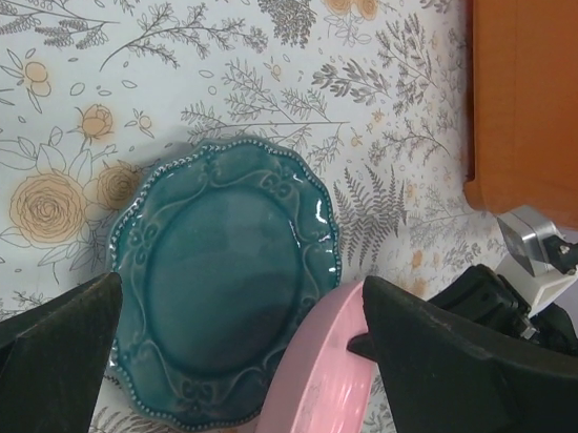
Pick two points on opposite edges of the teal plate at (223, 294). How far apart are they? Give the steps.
True size ≈ 19.5 cm
Edges: (132, 405), (290, 151)
Size in the image = √((290 − 132)² + (405 − 151)²) = 299 px
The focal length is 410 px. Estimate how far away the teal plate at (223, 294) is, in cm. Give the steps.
Distance = focal length × true size ÷ size in the image = 410 × 19.5 ÷ 299 = 26.7 cm
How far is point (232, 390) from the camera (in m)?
0.298
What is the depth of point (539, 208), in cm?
45.2
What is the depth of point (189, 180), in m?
0.254
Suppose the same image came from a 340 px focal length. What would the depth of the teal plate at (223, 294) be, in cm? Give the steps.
Distance = focal length × true size ÷ size in the image = 340 × 19.5 ÷ 299 = 22.2 cm
